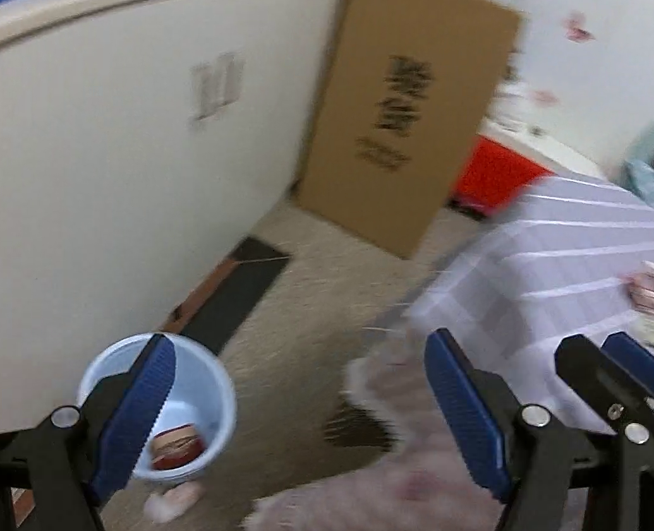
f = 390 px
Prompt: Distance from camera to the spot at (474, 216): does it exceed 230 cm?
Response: Nope

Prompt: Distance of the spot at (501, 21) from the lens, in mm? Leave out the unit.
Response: 709

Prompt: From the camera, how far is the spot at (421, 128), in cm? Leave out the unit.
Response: 97.3

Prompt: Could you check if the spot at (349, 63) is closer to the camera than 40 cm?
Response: Nope

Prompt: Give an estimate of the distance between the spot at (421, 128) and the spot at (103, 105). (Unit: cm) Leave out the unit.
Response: 81.4

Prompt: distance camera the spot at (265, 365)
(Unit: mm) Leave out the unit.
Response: 909

